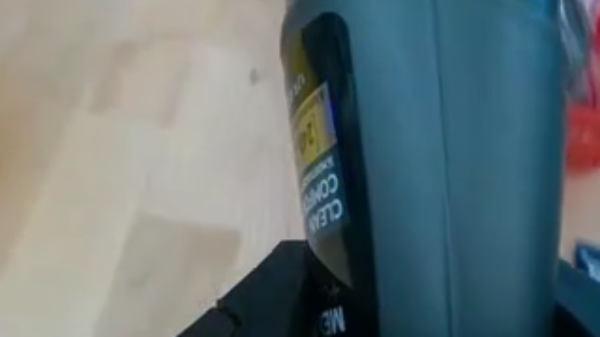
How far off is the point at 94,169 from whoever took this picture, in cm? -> Roughly 29.6 cm.
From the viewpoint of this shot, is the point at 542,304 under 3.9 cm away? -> No.
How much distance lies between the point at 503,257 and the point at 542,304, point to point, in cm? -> Roughly 0.9 cm.
